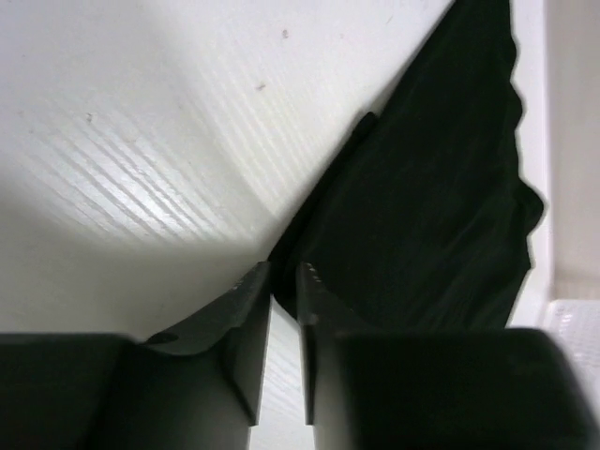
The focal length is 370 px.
Which one is farther, camera-wise: the spot at pixel (424, 148) or the spot at pixel (171, 204)?
spot at pixel (424, 148)
How far off is the spot at pixel (454, 17) from whoever took this picture? Report lengths in centimetres. Digits only.
23.2
Where along the depth axis is the spot at pixel (349, 167), counting from the camera? Report lengths in centimetres. Digits only.
17.7
Find the distance between the spot at pixel (411, 177) and the camera. Report lengths in centimetres. Digits only.
21.8
Depth of the spot at pixel (272, 194) from the viewer? Report lengths in centimetres. Digits only.
15.2
How far is the spot at pixel (296, 324) from me, looking through this camera? Report lengths in centimetres. Digits only.
17.8
What's the distance between the spot at pixel (424, 148) and the spot at pixel (171, 204)? Report lengths in centimetres. Digits only.
16.4
Measure how far the spot at pixel (454, 17) and the spot at pixel (349, 167) are from each other. Report lengths in centimetres. Digits only.
14.1
